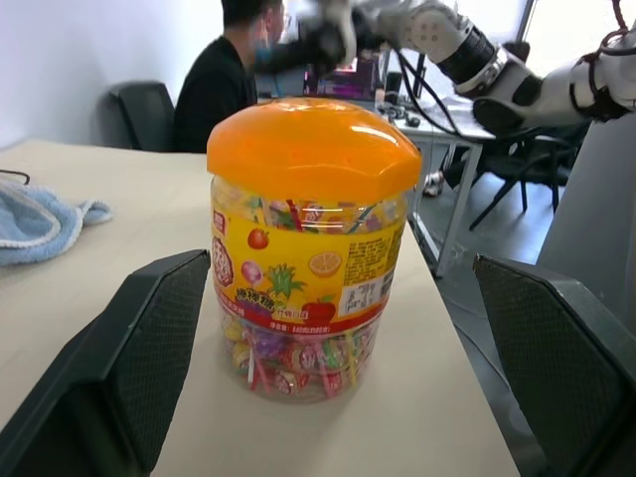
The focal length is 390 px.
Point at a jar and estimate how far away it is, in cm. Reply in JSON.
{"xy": [308, 239], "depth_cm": 19.7}
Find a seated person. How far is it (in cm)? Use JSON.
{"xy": [230, 79], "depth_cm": 95.5}
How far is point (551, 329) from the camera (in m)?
0.069
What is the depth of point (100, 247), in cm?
46.4
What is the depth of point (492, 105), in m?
0.423
